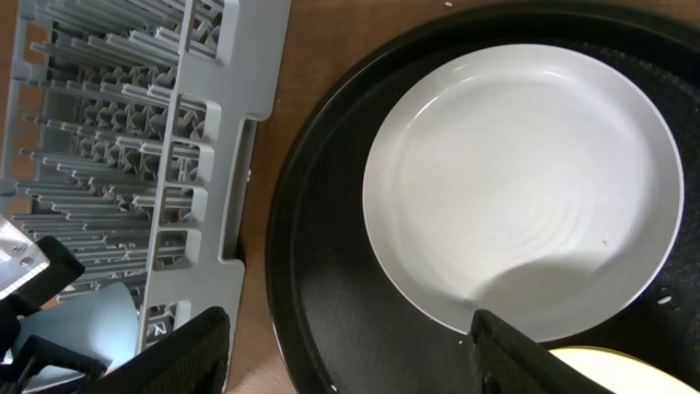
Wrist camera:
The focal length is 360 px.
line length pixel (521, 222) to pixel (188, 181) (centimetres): 27.9
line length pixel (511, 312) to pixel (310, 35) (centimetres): 29.9
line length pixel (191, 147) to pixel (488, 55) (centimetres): 25.9
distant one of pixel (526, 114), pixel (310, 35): pixel (310, 35)
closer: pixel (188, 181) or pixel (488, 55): pixel (488, 55)
